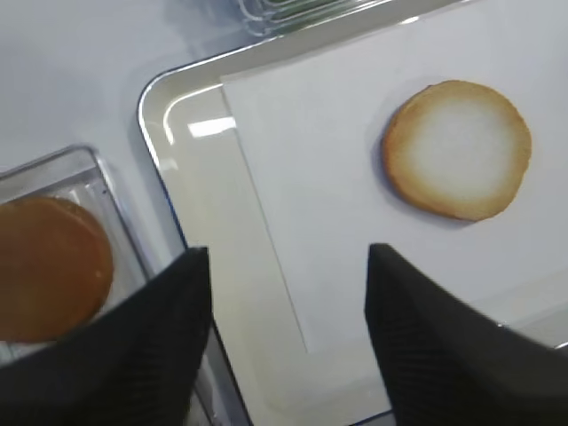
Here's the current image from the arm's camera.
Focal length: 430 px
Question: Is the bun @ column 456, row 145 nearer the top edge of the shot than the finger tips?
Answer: Yes.

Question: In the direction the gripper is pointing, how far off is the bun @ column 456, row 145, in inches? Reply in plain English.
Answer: 7.1 inches.

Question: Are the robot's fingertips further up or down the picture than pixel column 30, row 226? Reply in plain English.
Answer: The robot's fingertips are further down in the picture.

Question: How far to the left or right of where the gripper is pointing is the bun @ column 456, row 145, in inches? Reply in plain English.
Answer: Roughly 4.6 inches right for the bun @ column 456, row 145.

